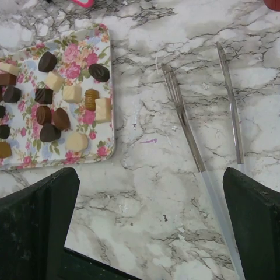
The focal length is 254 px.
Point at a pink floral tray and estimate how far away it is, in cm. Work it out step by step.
Position in the image: (26, 154)
Opposite edges: (43, 42), (52, 165)
Size in pixels = sqrt((52 - 43)^2 + (165 - 42)^2) = 123 px
True size ≈ 21.5 cm
Depth = focal length * true size / size in pixels = 254 * 21.5 / 123 = 44.4 cm
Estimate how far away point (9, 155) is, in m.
0.462
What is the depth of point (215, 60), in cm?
33.0
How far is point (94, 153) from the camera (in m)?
0.392
